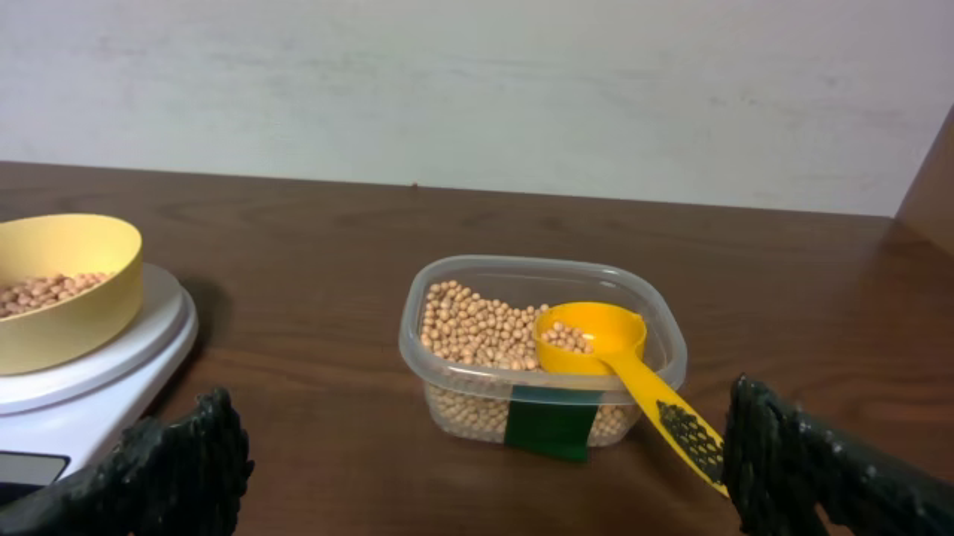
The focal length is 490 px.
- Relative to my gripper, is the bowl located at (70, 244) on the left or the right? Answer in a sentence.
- For alignment with the bowl located at (70, 244), the direction of travel is left.
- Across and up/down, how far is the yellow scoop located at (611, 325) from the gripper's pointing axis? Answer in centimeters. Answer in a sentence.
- To center the yellow scoop located at (611, 325) on the tool axis, the gripper moves 8.5 cm to the right and 8.7 cm down.
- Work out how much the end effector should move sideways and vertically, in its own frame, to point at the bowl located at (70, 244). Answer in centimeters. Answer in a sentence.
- To center the bowl located at (70, 244) on the tool axis, the gripper moves 26.9 cm to the left and 4.9 cm down.
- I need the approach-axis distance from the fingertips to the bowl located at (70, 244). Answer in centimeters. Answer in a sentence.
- Projected onto the approach axis, the distance from the fingertips to the bowl located at (70, 244) comes to 22.2 cm.
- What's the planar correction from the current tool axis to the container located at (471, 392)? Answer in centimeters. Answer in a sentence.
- The in-plane displacement from the gripper axis to the container located at (471, 392) amounts to 0.1 cm to the left and 8.7 cm down.
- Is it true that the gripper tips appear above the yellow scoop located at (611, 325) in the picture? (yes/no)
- No.
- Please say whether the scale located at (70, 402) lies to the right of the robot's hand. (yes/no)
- No
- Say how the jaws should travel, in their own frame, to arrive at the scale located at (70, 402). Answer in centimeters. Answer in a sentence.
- The TCP reaches the scale located at (70, 402) after a tool-frame translation of 22.4 cm to the left, 10.9 cm down and 13.7 cm forward.
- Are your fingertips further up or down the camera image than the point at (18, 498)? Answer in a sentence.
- The fingertips are further up in the camera image.
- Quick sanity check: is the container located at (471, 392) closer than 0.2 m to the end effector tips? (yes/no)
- Yes
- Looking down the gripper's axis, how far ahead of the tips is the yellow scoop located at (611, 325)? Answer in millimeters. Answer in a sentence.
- Along the tool axis, the yellow scoop located at (611, 325) sits beyond the tool tip by 185 mm.
